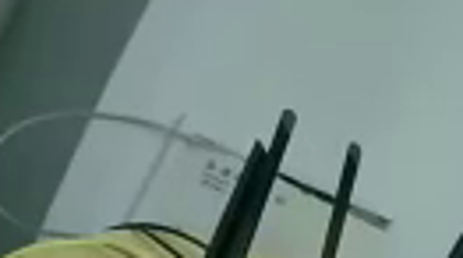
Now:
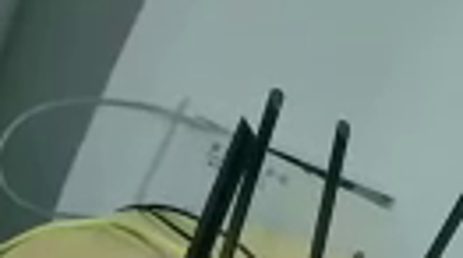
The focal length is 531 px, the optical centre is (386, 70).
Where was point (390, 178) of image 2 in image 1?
[387, 199]
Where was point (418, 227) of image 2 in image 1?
[422, 253]
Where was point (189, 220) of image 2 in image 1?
[185, 242]
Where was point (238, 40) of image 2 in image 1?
[238, 56]
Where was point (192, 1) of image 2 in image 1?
[192, 15]
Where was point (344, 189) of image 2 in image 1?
[350, 213]
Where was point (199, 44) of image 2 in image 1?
[198, 59]
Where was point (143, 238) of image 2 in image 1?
out of view
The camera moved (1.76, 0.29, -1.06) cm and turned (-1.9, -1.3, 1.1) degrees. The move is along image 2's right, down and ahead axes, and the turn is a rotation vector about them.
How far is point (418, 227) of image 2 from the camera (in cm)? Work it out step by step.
Match in image 1: (422, 253)
Lens distortion: too large to triangulate
Depth ≈ 76.6 cm
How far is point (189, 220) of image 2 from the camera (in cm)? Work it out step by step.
Match in image 1: (185, 242)
Lens distortion: too large to triangulate
Depth ≈ 55.3 cm
